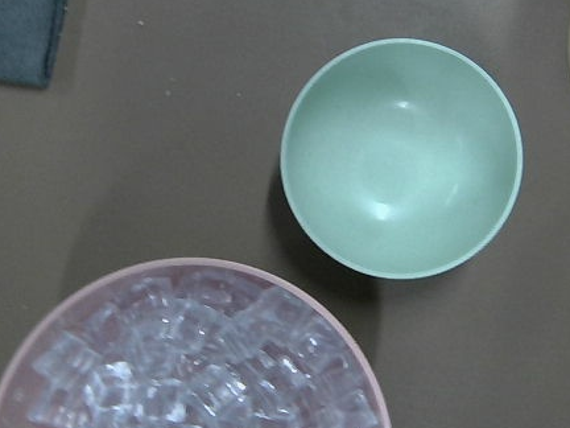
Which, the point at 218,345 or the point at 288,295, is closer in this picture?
the point at 288,295

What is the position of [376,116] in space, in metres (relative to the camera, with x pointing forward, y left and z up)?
(0.380, -0.058, 0.061)

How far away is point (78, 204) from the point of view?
408 millimetres

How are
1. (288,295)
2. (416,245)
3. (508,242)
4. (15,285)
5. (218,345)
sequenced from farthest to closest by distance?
(15,285), (508,242), (416,245), (218,345), (288,295)

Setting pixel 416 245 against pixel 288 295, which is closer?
pixel 288 295

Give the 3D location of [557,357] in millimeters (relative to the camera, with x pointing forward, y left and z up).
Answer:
(385, -174, -92)

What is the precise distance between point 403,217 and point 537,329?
11.3 cm

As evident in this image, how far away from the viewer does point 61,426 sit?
0.346 meters

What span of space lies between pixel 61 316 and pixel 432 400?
9.01 inches

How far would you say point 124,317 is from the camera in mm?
337

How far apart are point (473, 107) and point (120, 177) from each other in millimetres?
227

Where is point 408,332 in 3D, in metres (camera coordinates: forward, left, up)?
(0.393, -0.079, -0.076)

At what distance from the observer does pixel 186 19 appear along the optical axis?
0.399m

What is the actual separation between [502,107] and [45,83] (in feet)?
0.942

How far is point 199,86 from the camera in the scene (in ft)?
1.311

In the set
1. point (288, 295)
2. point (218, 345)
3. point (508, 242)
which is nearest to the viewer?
point (288, 295)

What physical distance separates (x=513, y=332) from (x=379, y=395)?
13.3 cm

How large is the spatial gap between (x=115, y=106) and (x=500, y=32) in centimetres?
25.7

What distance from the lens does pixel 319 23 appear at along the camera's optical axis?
1.287 ft

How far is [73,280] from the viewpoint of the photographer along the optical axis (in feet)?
1.343

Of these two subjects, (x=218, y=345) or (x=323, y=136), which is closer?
(x=218, y=345)

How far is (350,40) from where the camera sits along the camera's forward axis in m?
0.391

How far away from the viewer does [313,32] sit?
0.393 meters
